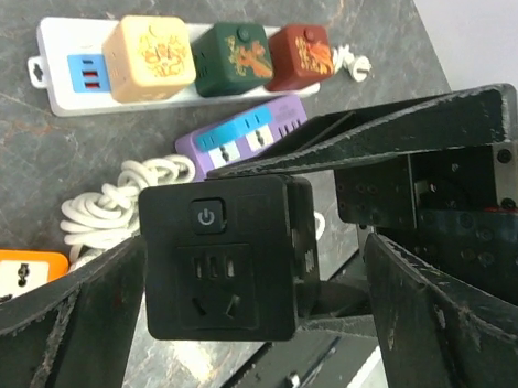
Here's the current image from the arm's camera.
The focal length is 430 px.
- Facing the same way as the lens, would the white power strip @ [66, 79] be off to your right or left?
- Left
- Along the camera's left-right direction, which way would the white power strip @ [66, 79] have to move to get closer to the purple strip @ [243, 129]: right or left?
- Right
